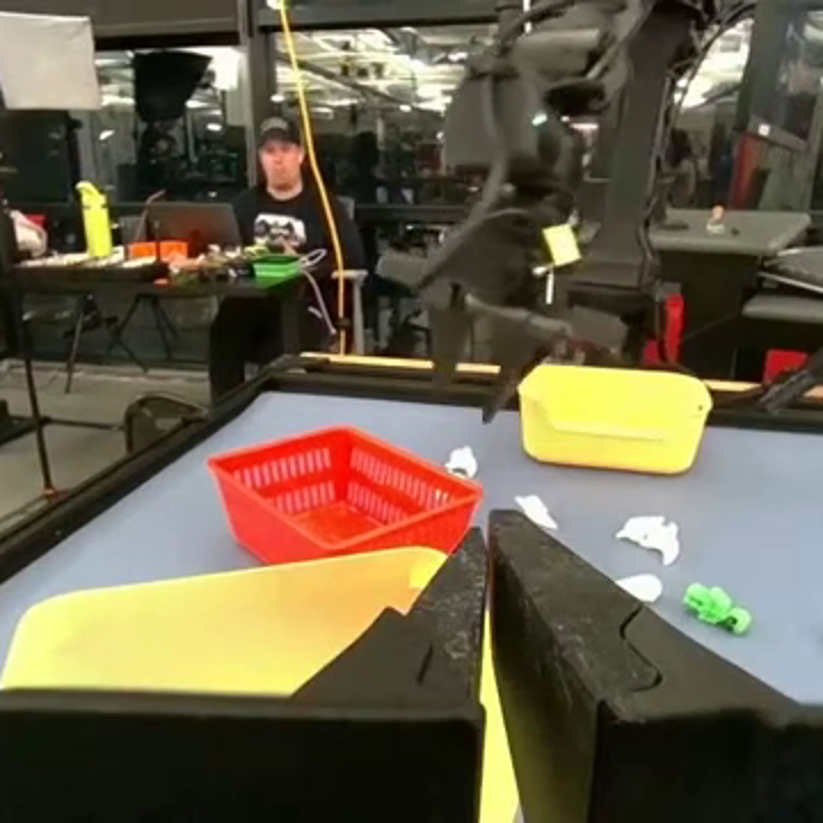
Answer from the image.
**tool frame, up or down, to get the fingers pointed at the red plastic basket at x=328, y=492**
down

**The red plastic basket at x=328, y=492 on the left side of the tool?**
yes

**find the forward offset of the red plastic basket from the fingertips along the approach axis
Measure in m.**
0.392

